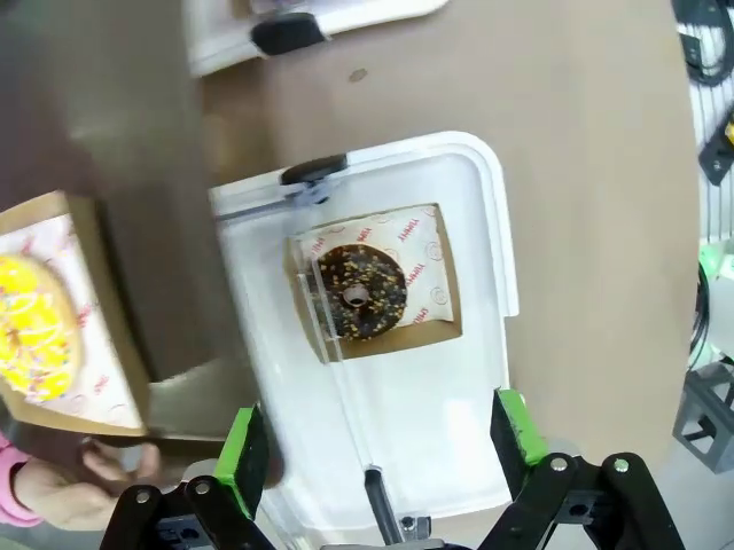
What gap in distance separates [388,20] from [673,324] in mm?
460

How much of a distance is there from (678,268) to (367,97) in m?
0.389

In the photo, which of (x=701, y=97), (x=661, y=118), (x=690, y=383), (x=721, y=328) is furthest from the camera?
(x=690, y=383)

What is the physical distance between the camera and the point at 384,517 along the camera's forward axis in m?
0.243

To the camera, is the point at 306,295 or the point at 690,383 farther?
the point at 690,383

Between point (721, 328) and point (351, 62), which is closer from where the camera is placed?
point (351, 62)

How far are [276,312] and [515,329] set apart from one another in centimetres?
24.6

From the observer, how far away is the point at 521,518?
0.249 ft

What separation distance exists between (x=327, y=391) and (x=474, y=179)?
26.8 cm

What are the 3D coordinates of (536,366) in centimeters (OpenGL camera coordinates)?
(18.8, -9.4, -42.6)

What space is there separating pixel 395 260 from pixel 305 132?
5.69 inches

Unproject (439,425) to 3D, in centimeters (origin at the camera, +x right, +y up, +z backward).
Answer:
(8.5, -16.7, -45.3)

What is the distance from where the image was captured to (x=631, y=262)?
38.2 cm

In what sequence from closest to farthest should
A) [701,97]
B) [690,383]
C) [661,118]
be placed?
[661,118] < [701,97] < [690,383]

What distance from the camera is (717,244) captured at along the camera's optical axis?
0.501 metres

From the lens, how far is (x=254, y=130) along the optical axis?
35.8 cm

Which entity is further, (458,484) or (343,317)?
(458,484)

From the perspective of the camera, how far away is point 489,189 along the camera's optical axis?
34.2 centimetres

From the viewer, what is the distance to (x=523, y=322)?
40.9 cm

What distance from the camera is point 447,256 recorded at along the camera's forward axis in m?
0.371

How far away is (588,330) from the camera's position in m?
0.410

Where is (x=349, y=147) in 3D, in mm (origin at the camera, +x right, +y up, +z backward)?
(-15, 120, -360)

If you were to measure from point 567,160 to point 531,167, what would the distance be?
0.038 metres
